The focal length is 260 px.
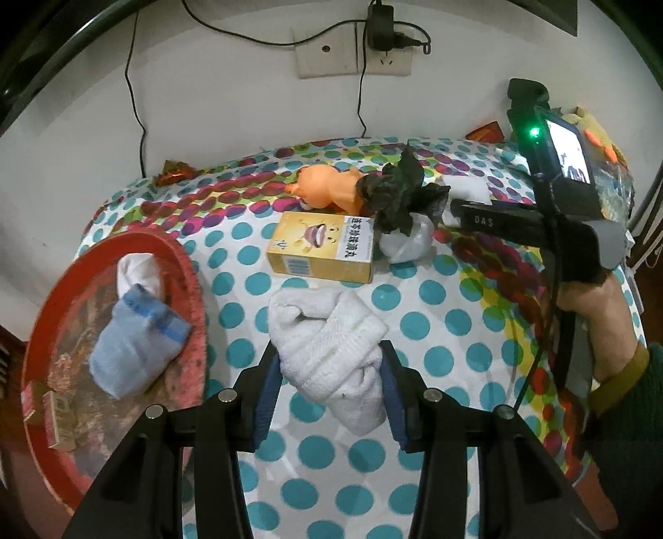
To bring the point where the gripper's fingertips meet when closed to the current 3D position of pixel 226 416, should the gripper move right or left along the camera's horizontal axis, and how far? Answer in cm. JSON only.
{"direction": "left", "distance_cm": 3.1}

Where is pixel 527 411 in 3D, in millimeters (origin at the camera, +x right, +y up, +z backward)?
(156, -103, -138)

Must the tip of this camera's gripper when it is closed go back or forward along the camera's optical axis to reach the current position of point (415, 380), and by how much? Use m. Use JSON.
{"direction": "back", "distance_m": 0.049}

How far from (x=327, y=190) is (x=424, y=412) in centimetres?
21.9

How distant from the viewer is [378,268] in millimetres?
224

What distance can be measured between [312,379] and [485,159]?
0.43 meters

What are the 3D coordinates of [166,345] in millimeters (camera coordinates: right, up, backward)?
(-129, -50, -168)

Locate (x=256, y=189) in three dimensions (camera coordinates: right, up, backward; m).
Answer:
(-0.095, 0.119, -0.304)

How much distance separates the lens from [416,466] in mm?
131

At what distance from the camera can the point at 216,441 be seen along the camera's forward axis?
0.05 m

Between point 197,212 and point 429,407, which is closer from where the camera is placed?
point 429,407

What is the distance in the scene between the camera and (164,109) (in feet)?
0.84

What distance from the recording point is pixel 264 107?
30.4 cm

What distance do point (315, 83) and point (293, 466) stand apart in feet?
1.42

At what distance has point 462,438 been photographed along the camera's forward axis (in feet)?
0.17

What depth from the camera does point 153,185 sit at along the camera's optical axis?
329 millimetres

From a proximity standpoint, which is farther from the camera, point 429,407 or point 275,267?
point 275,267

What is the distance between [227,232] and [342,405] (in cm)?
22.6

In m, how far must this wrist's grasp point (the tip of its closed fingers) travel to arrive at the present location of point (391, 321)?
0.08

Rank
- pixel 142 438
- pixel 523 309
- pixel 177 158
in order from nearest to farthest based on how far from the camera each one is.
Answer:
1. pixel 142 438
2. pixel 523 309
3. pixel 177 158

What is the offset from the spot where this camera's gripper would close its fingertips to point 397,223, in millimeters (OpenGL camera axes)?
(42, 71, -20)

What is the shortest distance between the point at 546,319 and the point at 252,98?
0.44 meters

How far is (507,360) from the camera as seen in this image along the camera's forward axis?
0.17 m

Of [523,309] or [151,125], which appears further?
[151,125]

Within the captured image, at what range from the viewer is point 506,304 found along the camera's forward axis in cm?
19.3

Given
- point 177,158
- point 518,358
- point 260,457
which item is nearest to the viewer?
point 260,457

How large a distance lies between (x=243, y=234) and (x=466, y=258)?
230 millimetres
